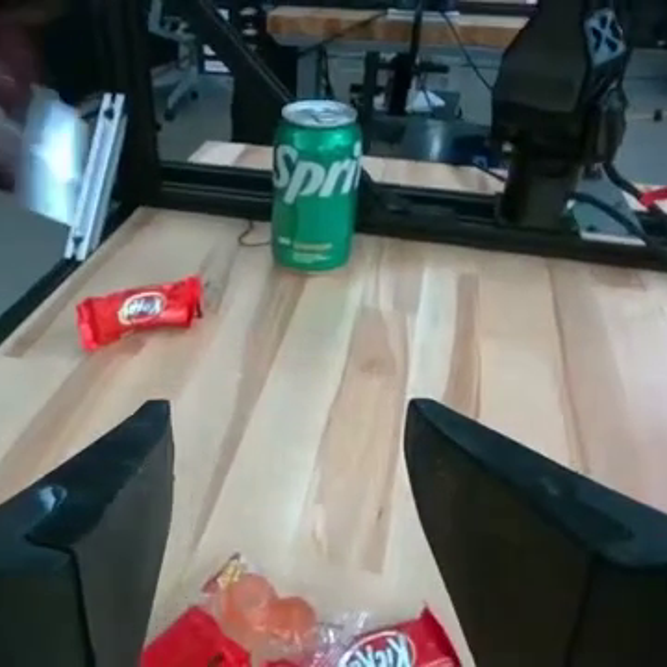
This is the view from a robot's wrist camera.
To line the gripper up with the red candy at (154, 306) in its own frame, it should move 77 mm left and 77 mm down.
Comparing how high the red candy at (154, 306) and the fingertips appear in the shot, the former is higher.
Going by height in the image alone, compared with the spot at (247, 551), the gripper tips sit higher.
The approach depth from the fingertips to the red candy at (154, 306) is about 305 mm.
